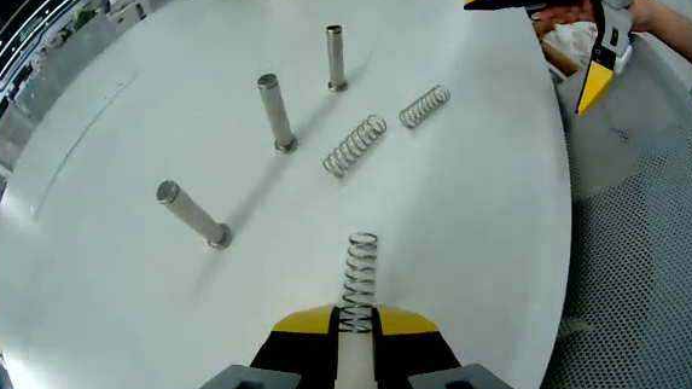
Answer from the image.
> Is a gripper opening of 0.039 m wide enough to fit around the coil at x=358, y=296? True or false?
true
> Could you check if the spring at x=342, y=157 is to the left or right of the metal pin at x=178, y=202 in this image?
right
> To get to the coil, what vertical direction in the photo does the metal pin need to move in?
down
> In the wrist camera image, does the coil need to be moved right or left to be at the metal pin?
left
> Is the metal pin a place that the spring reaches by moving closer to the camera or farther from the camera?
closer
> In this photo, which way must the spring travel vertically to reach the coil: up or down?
down
